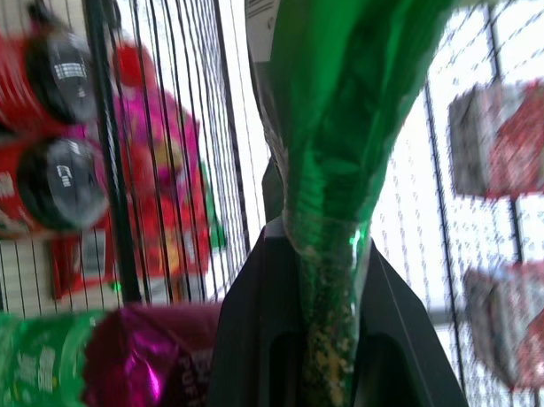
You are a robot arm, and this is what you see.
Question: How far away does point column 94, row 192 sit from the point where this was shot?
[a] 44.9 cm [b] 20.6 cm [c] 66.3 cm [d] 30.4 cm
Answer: [b]

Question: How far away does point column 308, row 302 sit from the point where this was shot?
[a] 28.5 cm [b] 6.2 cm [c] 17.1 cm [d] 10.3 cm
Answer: [b]

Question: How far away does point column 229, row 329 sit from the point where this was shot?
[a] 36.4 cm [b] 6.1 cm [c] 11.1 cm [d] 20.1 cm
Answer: [b]

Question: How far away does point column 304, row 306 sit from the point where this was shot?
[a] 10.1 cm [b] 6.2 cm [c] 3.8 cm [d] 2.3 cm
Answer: [b]

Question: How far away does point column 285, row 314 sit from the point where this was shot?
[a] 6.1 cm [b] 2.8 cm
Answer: [a]

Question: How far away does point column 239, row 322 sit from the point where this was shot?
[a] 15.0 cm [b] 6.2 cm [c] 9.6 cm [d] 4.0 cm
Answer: [b]

